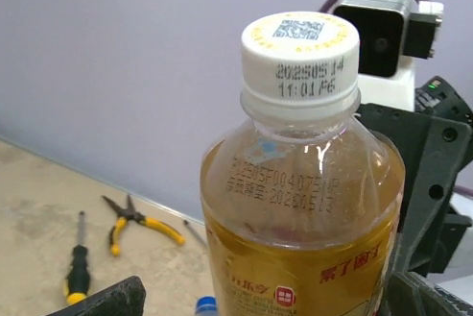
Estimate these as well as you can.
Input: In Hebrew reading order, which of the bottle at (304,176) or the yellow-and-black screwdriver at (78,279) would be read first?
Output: the bottle
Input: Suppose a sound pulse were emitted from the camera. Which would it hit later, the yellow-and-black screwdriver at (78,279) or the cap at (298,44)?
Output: the yellow-and-black screwdriver
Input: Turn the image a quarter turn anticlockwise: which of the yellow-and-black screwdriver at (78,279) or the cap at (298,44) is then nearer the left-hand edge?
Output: the cap
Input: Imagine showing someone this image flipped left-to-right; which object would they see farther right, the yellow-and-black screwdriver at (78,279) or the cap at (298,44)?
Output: the yellow-and-black screwdriver
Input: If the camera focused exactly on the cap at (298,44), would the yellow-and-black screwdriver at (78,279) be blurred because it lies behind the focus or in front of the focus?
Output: behind the focus
